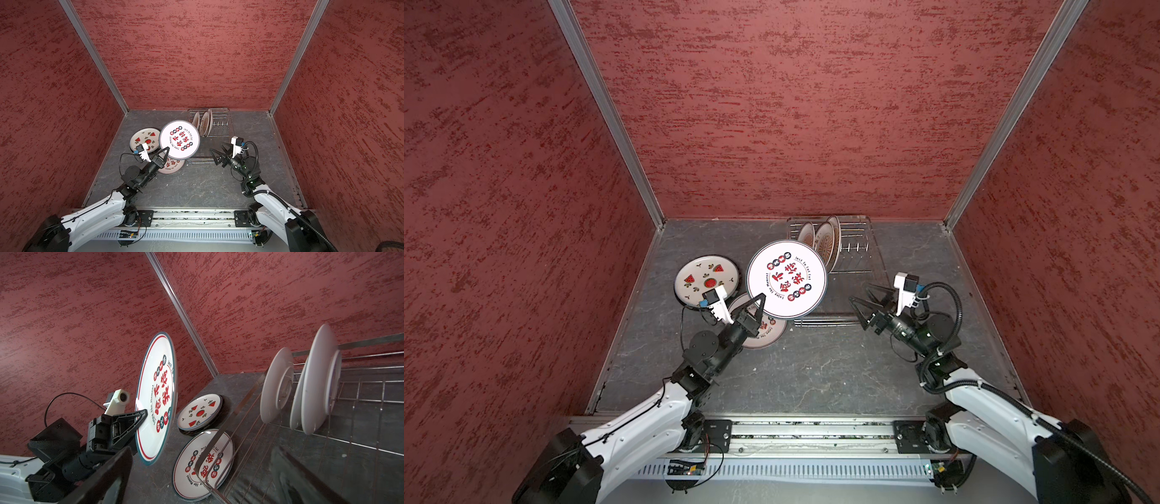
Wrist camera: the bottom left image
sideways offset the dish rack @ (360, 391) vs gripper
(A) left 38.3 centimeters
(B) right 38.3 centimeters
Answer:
B
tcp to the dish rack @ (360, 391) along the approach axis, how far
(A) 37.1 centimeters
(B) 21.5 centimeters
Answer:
B
